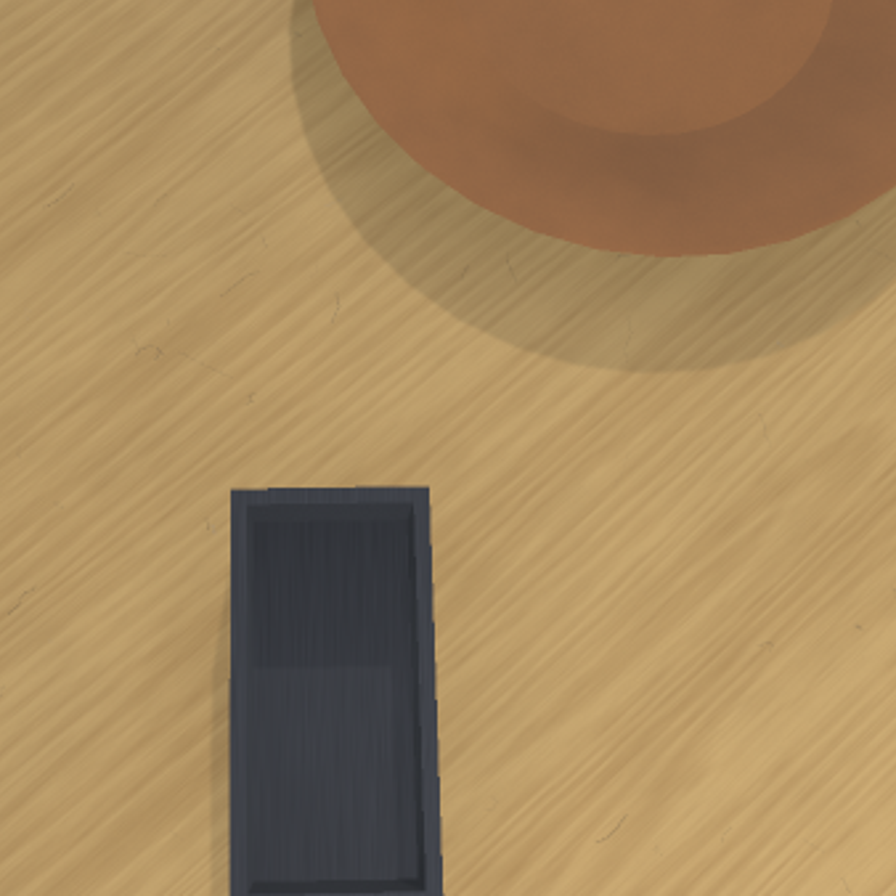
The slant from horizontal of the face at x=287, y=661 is 0 deg.
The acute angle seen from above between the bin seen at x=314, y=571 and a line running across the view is 88 deg.
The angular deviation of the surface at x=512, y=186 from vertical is 67 deg.
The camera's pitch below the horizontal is 77 deg.
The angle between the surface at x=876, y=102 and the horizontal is 22 deg.
